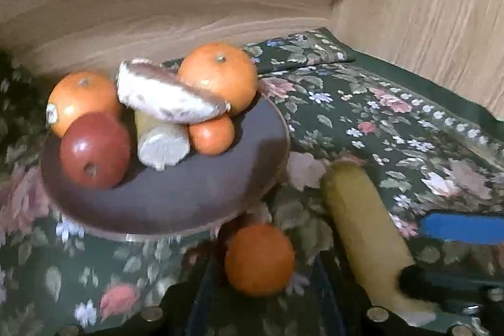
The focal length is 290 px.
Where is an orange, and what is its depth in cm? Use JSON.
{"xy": [260, 259], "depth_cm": 13.0}
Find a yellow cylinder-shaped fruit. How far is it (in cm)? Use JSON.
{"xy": [378, 255], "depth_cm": 13.4}
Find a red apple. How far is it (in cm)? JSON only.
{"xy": [95, 146], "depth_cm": 14.9}
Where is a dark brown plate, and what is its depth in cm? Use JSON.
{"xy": [189, 197], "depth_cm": 18.5}
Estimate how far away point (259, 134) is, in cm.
22.8
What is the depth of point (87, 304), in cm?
12.8
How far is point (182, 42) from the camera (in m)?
0.324
